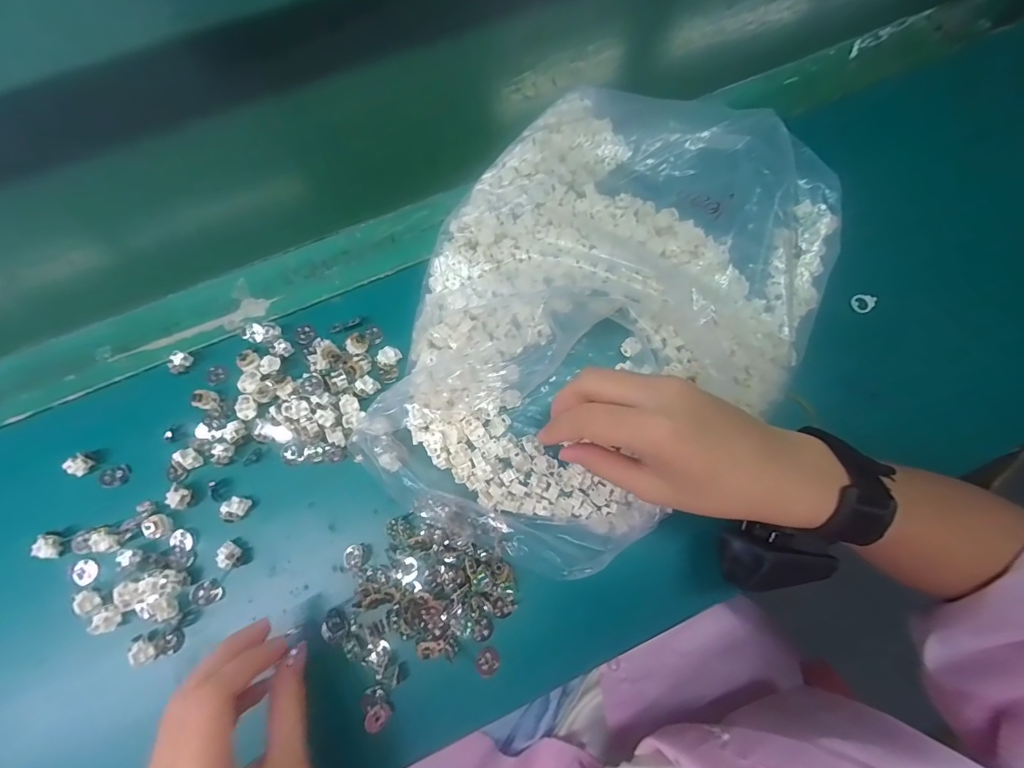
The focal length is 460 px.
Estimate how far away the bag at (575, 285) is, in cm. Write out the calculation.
Opposite edges: (705, 101), (510, 558)
Actual size: about 33.5 cm
Apparent size = sqrt((705 - 510)^2 + (558 - 101)^2) = 497 px
Depth = focal length * actual size / apparent size = 460 * 33.5 / 497 = 31.0 cm
